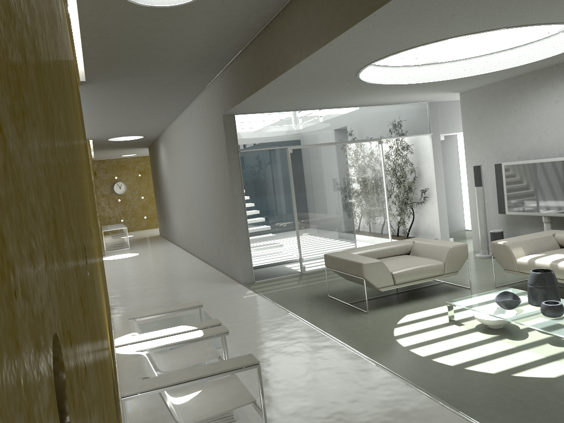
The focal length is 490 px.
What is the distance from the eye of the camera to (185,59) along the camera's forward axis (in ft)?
20.9

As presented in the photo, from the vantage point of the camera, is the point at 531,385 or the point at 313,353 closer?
the point at 531,385

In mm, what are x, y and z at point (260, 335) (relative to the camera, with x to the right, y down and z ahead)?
(-223, 1306, 5137)

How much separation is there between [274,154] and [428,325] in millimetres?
4044

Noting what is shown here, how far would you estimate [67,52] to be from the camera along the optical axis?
2705mm

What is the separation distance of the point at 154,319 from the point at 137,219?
16.2 m

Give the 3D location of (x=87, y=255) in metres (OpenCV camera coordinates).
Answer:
(-0.61, 0.14, 1.54)

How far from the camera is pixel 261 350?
468 centimetres

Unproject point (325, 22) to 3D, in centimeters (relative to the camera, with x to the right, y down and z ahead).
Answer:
(37, -159, 411)

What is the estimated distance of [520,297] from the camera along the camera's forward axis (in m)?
4.77

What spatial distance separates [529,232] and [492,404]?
477 cm

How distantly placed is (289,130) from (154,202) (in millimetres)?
15156

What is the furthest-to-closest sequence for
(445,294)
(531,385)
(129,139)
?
(129,139)
(445,294)
(531,385)

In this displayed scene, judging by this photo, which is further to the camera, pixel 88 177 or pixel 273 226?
pixel 273 226

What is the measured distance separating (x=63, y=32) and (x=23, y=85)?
88.7 inches

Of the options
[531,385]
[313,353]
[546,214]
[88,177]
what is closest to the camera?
[531,385]

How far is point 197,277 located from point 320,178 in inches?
113

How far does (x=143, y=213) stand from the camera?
21.8 meters

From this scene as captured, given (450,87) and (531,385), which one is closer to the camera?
(531,385)

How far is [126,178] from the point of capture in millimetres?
21542

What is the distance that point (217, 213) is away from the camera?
8.85 metres

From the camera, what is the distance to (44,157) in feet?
1.96

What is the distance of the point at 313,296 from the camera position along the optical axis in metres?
6.55
